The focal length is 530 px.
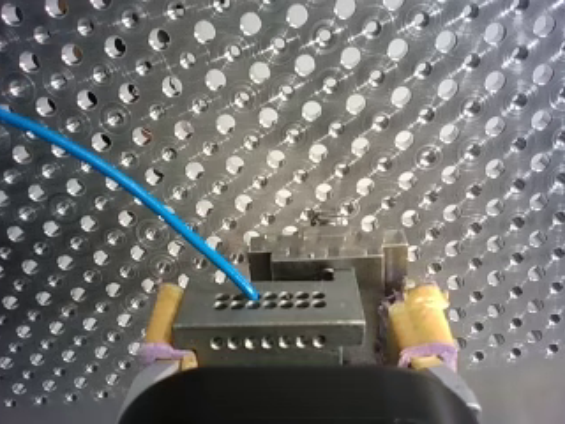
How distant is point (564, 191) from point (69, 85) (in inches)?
9.99

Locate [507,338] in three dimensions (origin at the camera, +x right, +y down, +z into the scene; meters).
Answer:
(0.134, 0.075, 0.314)

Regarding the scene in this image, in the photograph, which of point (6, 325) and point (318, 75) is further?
point (6, 325)

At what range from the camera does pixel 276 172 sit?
0.905 ft

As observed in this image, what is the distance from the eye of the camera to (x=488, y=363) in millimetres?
322

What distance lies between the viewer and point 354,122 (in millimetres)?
263

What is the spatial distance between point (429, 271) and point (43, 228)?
0.215 m

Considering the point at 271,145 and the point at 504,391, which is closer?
the point at 271,145

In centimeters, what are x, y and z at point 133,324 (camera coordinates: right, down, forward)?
(-8.9, 6.7, 31.9)

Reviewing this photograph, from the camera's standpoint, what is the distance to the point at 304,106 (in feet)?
0.858

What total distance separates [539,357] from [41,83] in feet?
1.035

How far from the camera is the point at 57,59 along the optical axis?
0.838 ft

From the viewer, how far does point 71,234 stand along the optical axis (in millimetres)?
295

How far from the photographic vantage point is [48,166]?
279 millimetres

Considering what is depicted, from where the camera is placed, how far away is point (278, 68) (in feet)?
0.831

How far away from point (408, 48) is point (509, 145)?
0.072 m

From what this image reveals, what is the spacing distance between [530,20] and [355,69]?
0.080m

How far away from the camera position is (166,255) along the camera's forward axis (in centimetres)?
30.0

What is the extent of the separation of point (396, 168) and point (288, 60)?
7.7 centimetres

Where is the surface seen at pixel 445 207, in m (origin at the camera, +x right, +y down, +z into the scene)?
(0.087, -0.002, 0.281)
